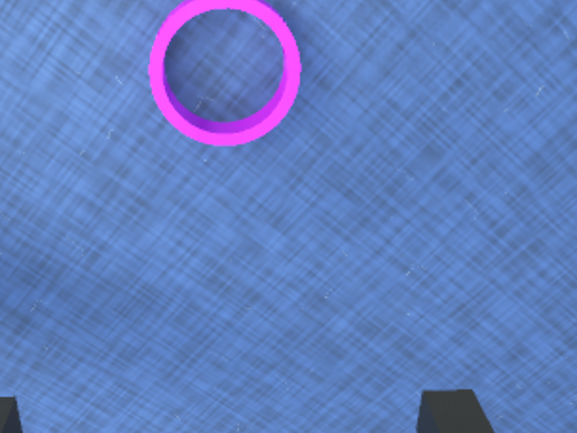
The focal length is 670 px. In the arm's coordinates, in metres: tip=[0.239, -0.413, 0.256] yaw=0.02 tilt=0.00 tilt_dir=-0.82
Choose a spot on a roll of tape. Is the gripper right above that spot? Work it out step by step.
Roll of tape: pixel (224, 128)
Going straight down, the gripper lands at: (214, 75)
Gap right in the image ≈ 0.006 m
Gap up in the image ≈ -0.031 m
Image right, in the arm's axes = (cos(yaw), sin(yaw)) = (cos(0.02), sin(0.02)) = (1.000, 0.020)
Image up, in the arm's axes = (-sin(yaw), cos(yaw)) = (-0.020, 1.000)
Move = gap right · image right + gap up · image up = 0.006 · (1.000, 0.020) + (-0.031) · (-0.020, 1.000) = (0.007, -0.031) m
Target = tip + move = (0.239, -0.413) + (0.007, -0.031) = (0.246, -0.444) m
Distance to move = √(0.007² + (-0.031)²) = 0.032 m
Lined up (within 0.02 m)? 0.032 ≥ 0.02, so no
